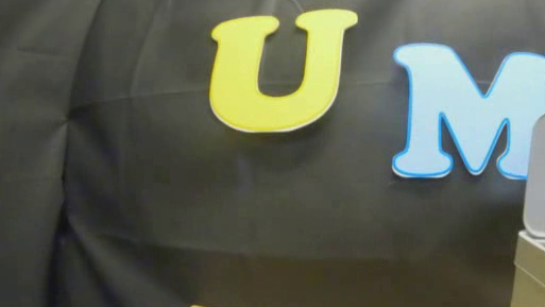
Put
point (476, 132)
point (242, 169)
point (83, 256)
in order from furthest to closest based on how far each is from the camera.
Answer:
point (83, 256), point (242, 169), point (476, 132)

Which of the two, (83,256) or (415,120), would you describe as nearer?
(415,120)

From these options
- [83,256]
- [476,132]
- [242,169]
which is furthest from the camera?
[83,256]

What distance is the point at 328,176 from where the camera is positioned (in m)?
0.750

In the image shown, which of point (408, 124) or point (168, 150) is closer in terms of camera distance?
point (408, 124)

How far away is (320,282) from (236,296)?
0.230 m

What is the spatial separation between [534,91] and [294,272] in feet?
2.545

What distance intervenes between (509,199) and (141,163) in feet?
3.095

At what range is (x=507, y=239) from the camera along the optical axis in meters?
0.614

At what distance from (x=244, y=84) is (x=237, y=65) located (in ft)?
0.215

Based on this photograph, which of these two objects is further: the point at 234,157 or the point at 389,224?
the point at 234,157

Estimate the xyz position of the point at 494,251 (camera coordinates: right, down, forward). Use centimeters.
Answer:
(49.9, 24.7, 62.0)

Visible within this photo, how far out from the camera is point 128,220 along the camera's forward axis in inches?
35.68

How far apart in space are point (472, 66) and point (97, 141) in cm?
106.3

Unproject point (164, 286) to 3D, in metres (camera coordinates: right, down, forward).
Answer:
(-0.329, 0.399, 0.864)

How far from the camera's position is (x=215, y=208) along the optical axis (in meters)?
0.824

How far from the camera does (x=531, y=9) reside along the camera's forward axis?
2.143 feet

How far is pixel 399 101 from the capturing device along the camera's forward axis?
724mm

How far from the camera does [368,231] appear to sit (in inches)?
28.06

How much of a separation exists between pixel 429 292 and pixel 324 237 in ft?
0.957

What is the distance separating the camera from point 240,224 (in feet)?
2.630

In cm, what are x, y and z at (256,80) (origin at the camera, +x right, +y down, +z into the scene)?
(-4.6, -20.4, 82.5)

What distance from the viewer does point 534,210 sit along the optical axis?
1.287ft
